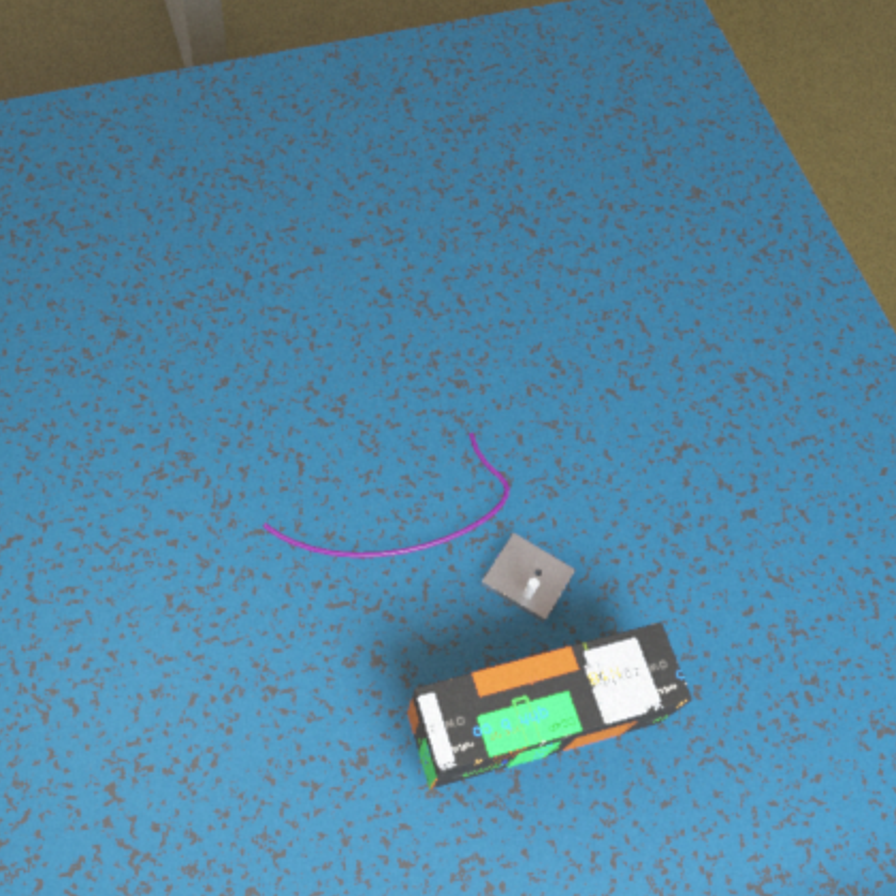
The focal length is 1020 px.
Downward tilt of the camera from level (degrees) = 62
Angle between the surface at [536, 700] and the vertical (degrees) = 90
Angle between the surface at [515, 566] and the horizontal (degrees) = 0
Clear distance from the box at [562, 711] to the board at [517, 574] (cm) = 5
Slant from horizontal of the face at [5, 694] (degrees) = 0
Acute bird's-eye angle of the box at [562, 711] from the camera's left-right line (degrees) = 17
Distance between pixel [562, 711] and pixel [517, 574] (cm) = 18
